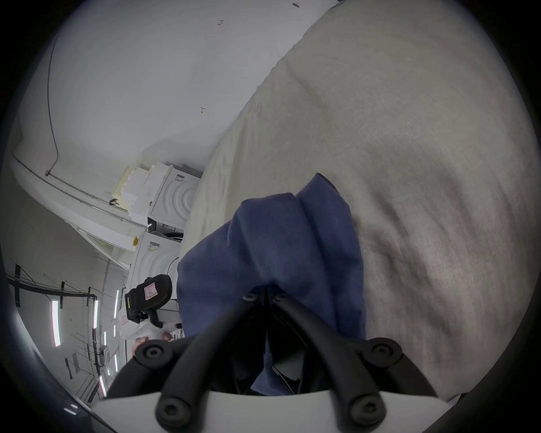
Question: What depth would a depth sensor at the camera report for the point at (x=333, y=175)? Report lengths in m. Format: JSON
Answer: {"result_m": 0.110}

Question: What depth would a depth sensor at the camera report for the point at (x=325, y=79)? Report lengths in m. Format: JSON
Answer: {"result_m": 0.152}

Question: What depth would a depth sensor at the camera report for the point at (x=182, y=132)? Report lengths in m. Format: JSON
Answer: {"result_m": 1.106}

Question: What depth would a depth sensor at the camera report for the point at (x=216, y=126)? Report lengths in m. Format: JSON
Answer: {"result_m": 1.095}

